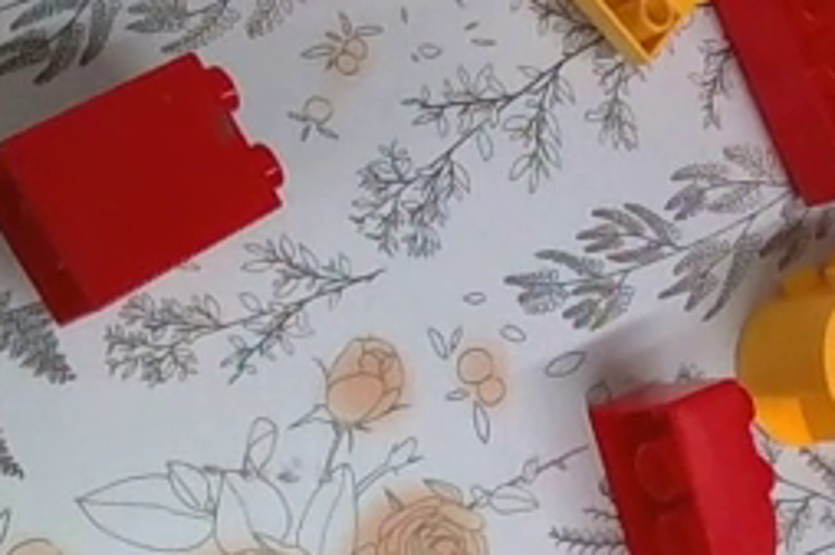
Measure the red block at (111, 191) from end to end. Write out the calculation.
Actual size: about 4.6 cm
Edge pixels: (10, 249), (236, 121)
Size in the image = sqrt((236 - 10)^2 + (249 - 121)^2) = 260 px
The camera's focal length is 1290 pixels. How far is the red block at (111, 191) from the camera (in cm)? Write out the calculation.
Depth = focal length * actual size / size in the image = 1290 * 4.6 / 260 = 22.8 cm
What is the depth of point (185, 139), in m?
0.221
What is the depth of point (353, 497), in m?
0.261
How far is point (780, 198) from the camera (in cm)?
32.9
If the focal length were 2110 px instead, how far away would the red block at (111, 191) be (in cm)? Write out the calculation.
Depth = focal length * actual size / size in the image = 2110 * 4.6 / 260 = 37.3 cm
